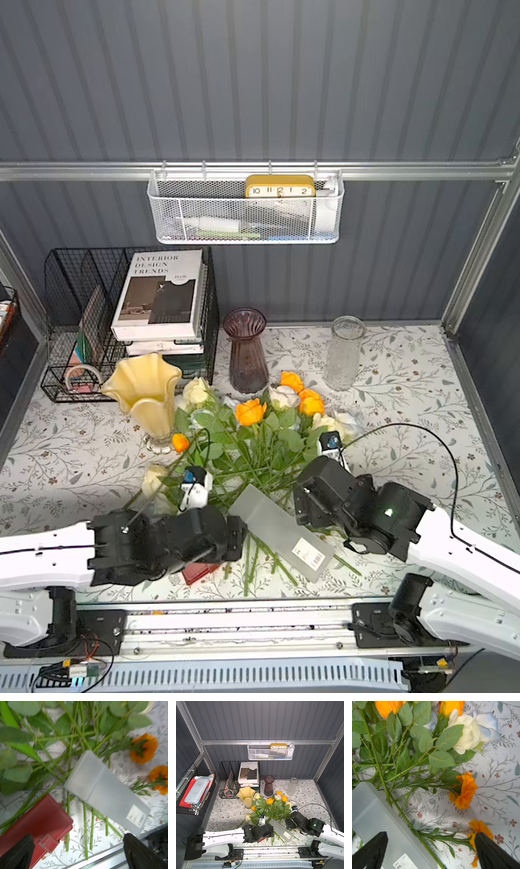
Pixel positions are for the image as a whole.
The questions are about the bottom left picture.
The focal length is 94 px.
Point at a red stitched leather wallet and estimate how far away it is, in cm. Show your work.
Pixel: (37, 826)
Opposite edges: (18, 819), (48, 852)
Size in the image = sqrt((48 - 18)^2 + (852 - 819)^2) = 45 px
Actual size: about 7.2 cm
Distance from the camera = focal length * actual size / size in the image = 94 * 7.2 / 45 = 15.0 cm
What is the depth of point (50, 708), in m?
0.208
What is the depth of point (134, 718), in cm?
20.5
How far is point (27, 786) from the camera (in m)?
0.167
